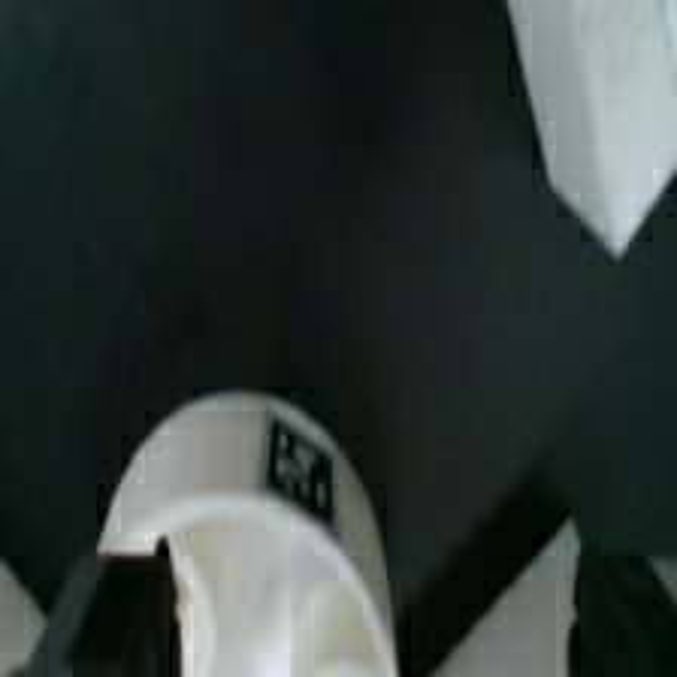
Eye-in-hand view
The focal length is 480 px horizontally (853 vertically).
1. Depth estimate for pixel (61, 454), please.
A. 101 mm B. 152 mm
B
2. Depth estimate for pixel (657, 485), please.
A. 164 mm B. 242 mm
A
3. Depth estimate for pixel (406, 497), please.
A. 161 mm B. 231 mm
A
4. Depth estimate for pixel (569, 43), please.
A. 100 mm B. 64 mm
A
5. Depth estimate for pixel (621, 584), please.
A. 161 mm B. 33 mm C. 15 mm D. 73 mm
D
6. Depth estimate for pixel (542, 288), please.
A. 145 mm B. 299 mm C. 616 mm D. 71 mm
A
